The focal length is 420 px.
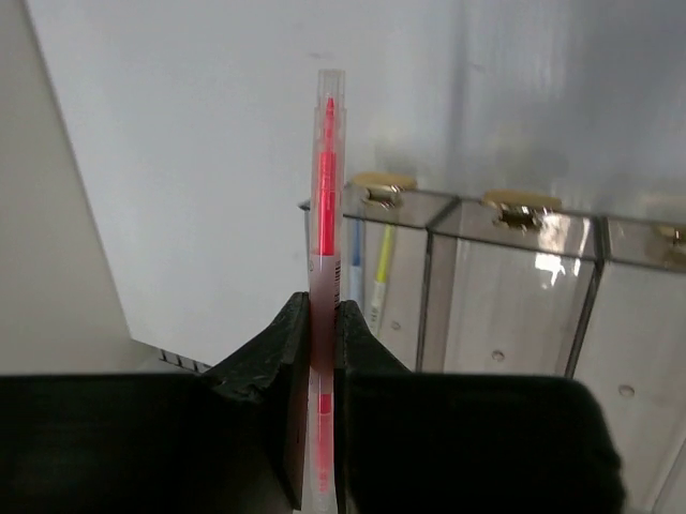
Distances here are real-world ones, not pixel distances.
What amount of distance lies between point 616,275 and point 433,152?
129 mm

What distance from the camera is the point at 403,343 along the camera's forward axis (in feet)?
1.087

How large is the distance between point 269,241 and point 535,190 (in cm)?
21.1

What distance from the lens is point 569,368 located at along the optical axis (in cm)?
27.1

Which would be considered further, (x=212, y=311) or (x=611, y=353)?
(x=212, y=311)

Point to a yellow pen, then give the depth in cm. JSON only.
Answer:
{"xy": [381, 268], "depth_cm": 31.0}

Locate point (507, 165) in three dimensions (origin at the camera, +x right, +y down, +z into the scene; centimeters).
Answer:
(9.7, -5.6, 24.6)

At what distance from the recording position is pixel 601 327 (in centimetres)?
25.5

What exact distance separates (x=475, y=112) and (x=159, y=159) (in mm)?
287

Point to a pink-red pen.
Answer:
[326,182]

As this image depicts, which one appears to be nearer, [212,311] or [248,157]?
[248,157]

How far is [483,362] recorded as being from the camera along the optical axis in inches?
11.96

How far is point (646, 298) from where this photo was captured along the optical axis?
9.34 inches

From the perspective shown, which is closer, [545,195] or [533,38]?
[533,38]

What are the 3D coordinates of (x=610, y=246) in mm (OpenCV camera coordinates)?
(124, -7, 193)

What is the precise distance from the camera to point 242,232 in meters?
0.371

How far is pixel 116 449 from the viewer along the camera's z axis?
3.1 centimetres

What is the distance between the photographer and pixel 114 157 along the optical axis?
420 mm

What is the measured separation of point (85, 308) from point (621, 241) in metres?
0.529
